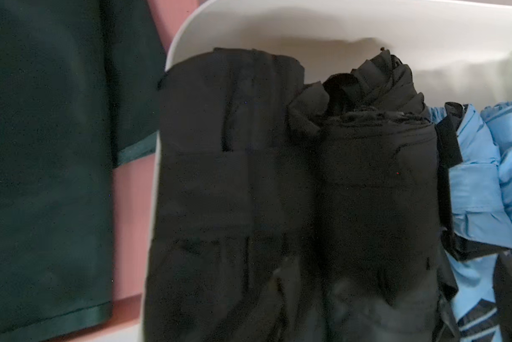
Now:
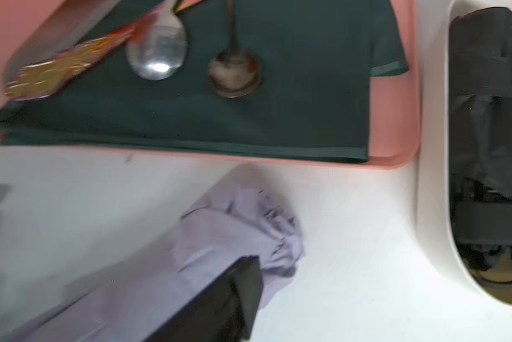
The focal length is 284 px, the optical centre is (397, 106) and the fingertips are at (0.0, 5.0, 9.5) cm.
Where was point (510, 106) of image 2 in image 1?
[227, 251]
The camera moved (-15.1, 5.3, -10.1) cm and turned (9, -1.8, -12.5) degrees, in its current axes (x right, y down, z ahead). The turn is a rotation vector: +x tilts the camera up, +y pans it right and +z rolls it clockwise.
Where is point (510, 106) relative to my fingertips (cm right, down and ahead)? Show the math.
Same point in image 1: (227, 251)
Lens distortion: small
Without the rotation = (227, 251) rotated by (-9, 1.8, 12.5) degrees = (191, 264)
Shift in x = 191 - 510 = -319 px
Pixels from centre = 191 - 397 = -206 px
Depth = (focal length * move right - pixels from centre * move ahead) / shift = (284 * (-15.1) - (-206) * (-10.1)) / (-319) = (-4288.4 - 2080.6) / (-319) = -6369 / (-319) = 20.0 cm
Right of the camera = (x - centre x) * depth / focal length = (510 - 397) * 20.0 / 284 = 8.0 cm
Down from the camera = (y - centre y) * depth / focal length = (106 - 106) * 20.0 / 284 = 0.0 cm
Offset = (right, down, depth) - fingertips = (8.0, 0.0, 20.0) - (0.0, 5.0, 9.5) = (8.0, -5.0, 10.5) cm
Would closing now pinch that exact spot? no
